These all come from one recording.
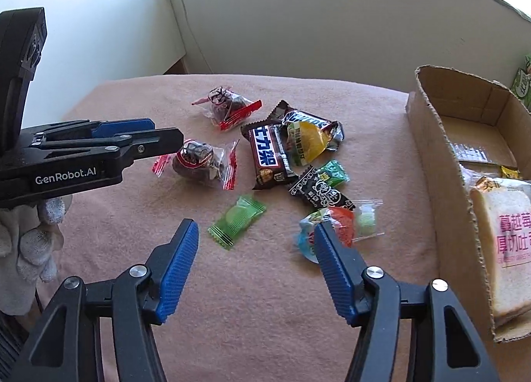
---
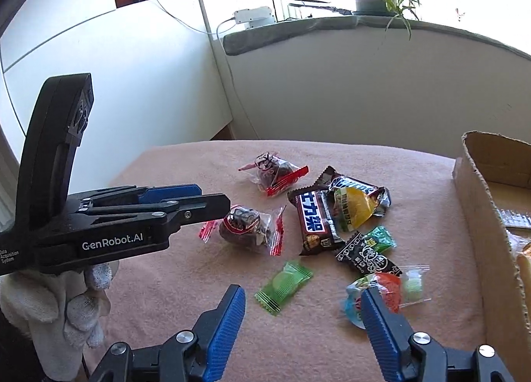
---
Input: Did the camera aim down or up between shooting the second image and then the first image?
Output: down
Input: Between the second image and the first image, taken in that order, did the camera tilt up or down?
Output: down
